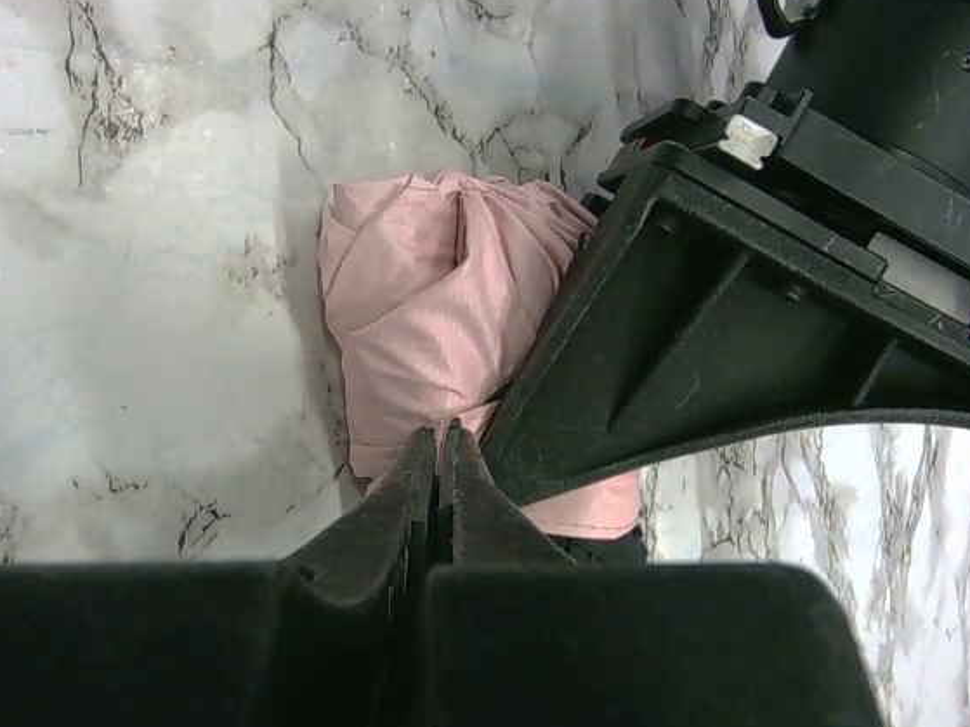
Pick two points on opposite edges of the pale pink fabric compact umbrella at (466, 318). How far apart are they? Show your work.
Actual size ≈ 5.6 cm
Endpoints: (448, 172), (480, 430)
Size in pixels = sqrt((480 - 448)^2 + (430 - 172)^2) = 260 px
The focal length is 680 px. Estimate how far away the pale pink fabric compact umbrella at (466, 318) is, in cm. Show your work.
Depth = focal length * actual size / size in pixels = 680 * 5.6 / 260 = 14.6 cm
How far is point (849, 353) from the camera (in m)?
0.144
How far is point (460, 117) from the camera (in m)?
0.183
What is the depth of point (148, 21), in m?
0.140
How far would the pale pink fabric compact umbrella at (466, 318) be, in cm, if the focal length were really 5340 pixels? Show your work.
Depth = focal length * actual size / size in pixels = 5340 * 5.6 / 260 = 115.0 cm
